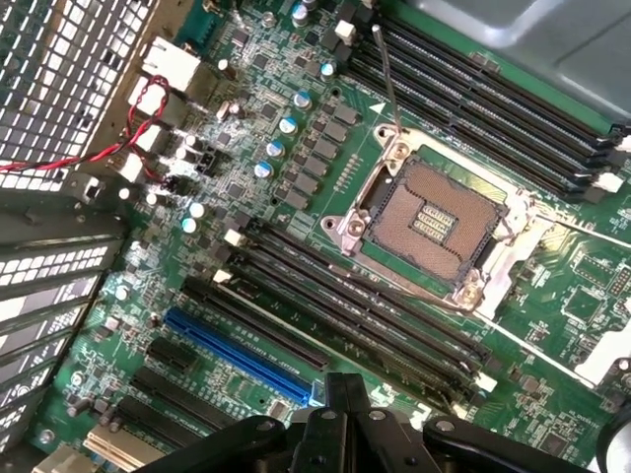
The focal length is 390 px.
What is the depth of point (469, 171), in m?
0.20
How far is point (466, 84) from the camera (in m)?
0.20
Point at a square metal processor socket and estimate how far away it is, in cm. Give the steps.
Location: (432, 221)
Edge pixels: (386, 196), (481, 248)
Span in the image = sqrt((481 - 386)**2 + (248 - 196)**2) = 108 px
True span ~ 5.7 cm
Depth = focal length * true span / span in the image = 390 * 5.7 / 108 = 20.6 cm
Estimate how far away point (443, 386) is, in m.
0.21
